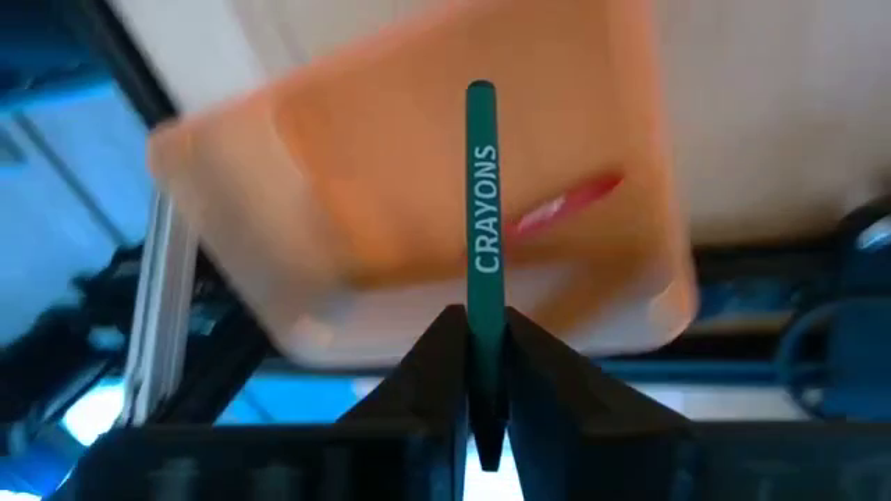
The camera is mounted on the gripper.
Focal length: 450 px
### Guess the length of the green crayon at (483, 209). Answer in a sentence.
Taking its longest dimension, the green crayon at (483, 209) measures about 8.4 cm.

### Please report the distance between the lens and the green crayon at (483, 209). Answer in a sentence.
In camera coordinates, the green crayon at (483, 209) has a depth of 9.7 cm.

